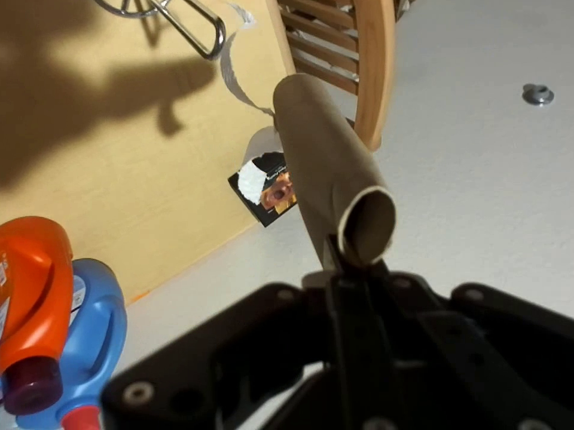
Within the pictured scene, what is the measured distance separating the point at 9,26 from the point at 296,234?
2.125 ft

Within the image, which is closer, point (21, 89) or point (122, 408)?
point (122, 408)

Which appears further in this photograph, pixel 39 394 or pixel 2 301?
pixel 2 301

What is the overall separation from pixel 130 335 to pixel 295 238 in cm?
42.8

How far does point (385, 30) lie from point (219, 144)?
1.175ft

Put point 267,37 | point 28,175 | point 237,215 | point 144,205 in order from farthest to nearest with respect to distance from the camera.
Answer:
point 237,215 → point 144,205 → point 267,37 → point 28,175

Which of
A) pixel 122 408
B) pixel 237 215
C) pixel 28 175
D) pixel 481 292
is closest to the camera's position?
pixel 122 408

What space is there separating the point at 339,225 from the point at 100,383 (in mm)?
695

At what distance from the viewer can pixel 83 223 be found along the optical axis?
799 millimetres

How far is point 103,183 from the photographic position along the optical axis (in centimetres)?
76.9

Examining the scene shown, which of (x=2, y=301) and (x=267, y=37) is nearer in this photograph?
(x=2, y=301)

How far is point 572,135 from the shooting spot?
96.5 cm

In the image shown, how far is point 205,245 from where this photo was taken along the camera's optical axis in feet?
3.301

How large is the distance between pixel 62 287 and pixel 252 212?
43.4 centimetres

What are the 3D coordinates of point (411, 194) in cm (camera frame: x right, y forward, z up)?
(27.1, 97.1, 4.4)

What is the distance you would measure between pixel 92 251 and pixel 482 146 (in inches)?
33.97

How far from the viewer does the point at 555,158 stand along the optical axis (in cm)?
94.2

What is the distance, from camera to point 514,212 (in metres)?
0.892

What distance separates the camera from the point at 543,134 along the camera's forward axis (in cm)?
98.3

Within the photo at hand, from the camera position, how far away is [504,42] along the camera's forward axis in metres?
1.168

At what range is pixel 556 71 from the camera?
107.3 cm

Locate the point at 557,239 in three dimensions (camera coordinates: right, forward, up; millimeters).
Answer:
(503, 842, -46)

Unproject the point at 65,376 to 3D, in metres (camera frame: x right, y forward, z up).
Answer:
(-0.350, 0.678, -0.256)
